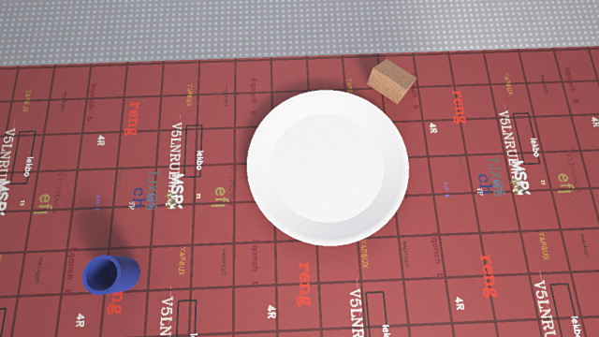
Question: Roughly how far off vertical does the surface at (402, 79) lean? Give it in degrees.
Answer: 50

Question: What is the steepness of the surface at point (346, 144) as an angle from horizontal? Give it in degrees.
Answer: 0

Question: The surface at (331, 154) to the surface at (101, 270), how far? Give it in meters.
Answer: 0.31

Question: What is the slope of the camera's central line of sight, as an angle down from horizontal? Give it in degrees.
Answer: 75

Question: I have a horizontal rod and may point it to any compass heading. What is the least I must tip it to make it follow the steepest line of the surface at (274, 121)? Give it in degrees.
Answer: 25

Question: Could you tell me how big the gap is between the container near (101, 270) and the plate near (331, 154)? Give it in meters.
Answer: 0.16

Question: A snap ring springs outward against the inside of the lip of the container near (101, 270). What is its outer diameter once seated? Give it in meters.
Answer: 0.03

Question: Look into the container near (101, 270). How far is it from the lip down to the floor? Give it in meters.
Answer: 0.05

